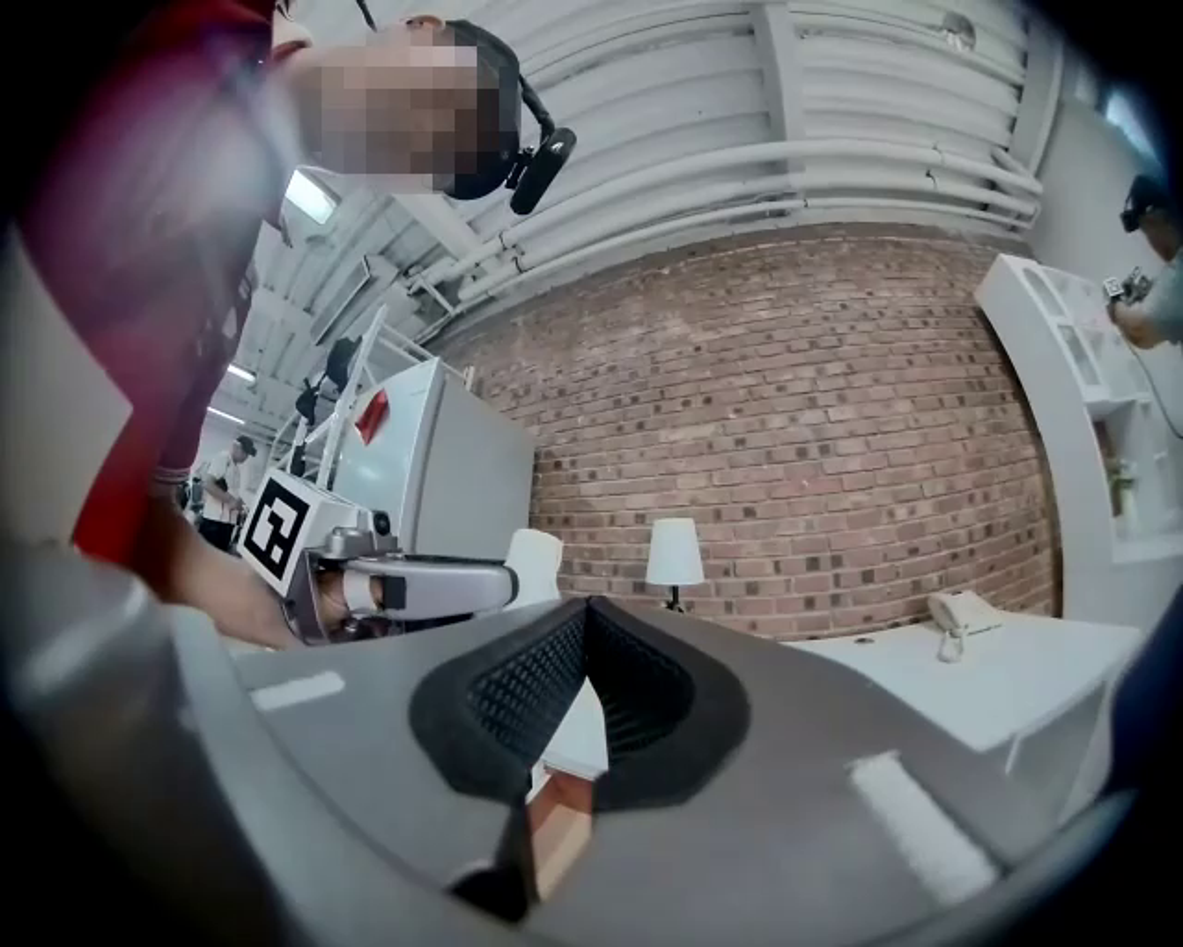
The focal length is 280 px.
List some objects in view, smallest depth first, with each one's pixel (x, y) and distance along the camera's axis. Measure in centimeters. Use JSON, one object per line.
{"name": "white table lamp", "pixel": [673, 557], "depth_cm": 70.9}
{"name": "red cloth", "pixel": [376, 411], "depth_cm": 72.1}

